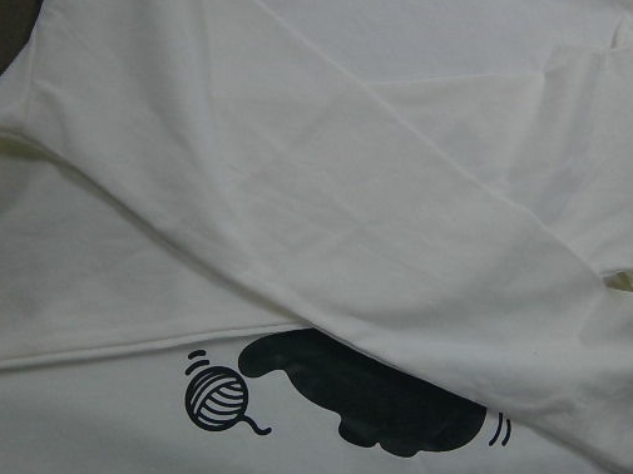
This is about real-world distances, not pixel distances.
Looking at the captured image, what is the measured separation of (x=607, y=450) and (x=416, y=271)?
5.42 inches

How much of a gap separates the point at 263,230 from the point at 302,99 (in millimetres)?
68

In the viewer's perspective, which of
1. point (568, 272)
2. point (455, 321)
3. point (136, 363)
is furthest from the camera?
point (568, 272)

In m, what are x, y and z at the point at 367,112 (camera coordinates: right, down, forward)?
(0.025, -0.062, 0.287)

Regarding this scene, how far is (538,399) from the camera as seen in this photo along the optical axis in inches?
10.95

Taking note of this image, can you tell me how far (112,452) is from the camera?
8.52 inches

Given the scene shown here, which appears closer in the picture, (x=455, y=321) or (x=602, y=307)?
(x=455, y=321)

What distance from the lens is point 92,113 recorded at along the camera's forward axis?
0.23 meters

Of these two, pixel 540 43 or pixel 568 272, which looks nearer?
pixel 568 272

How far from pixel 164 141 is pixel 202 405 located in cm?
10.6

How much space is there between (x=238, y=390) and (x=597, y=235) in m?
0.21

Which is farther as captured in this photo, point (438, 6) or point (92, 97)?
point (438, 6)

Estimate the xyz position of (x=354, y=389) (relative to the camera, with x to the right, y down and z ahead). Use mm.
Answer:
(16, 66, 253)

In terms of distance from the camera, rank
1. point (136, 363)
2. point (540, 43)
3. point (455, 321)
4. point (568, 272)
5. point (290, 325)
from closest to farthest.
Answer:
1. point (136, 363)
2. point (290, 325)
3. point (455, 321)
4. point (568, 272)
5. point (540, 43)

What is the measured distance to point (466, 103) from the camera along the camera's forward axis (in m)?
0.31

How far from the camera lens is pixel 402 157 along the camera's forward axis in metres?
0.29

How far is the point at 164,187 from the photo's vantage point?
0.24 meters

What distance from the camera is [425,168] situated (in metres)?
0.29

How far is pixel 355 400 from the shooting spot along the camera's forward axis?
0.826 feet

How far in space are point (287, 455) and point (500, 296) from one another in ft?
0.42

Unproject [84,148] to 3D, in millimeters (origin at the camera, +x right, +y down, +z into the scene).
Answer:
(-89, -34, 229)

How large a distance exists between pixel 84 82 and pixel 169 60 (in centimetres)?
3.4

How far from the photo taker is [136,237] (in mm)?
233
